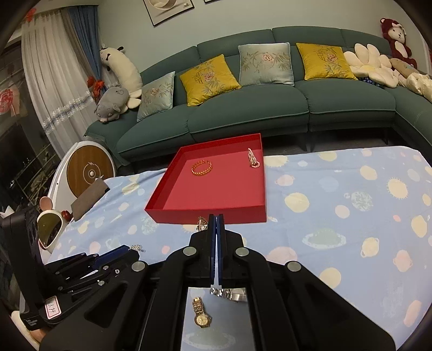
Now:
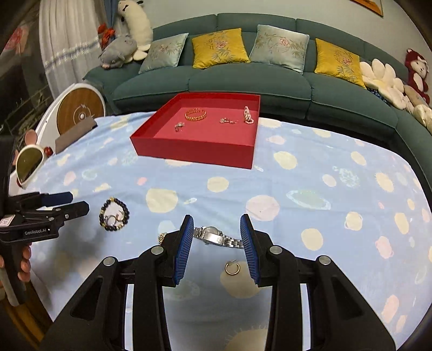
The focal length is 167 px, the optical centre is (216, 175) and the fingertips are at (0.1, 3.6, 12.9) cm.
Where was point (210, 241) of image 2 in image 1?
[238, 301]
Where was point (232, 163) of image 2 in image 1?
[247, 219]
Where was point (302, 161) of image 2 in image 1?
[313, 199]
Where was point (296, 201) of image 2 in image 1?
[312, 245]
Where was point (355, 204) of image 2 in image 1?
[370, 228]
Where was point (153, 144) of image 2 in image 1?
[167, 212]
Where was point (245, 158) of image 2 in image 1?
[259, 212]
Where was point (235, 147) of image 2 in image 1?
[246, 208]
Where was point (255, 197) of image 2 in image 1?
[273, 251]
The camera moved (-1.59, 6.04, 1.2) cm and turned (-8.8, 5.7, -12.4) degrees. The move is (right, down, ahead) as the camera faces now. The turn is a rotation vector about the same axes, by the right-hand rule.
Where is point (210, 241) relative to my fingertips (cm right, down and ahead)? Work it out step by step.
Match in image 1: (238, 301)
Lens distortion: too large to triangulate
Estimated depth: about 18.9 cm
Right of the camera: about -0.7 cm
Down from the camera: about 8.0 cm
Offset = (right, down, depth) - fingertips = (-0.7, 8.0, 18.9) - (0.1, 3.6, 12.9) = (-0.8, 4.4, 6.0) cm
Would the fingertips close on that exact spot? no
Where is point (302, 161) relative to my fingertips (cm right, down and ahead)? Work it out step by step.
Match in image 1: (313, 199)
Lens distortion: too large to triangulate
Estimated depth: about 27.5 cm
Right of the camera: about 15.7 cm
Down from the camera: about -2.4 cm
Offset = (right, down, depth) - fingertips = (15.7, -2.4, 27.5) - (0.1, 3.6, 12.9) = (15.6, -6.0, 14.6) cm
Would the fingertips close on that exact spot? no
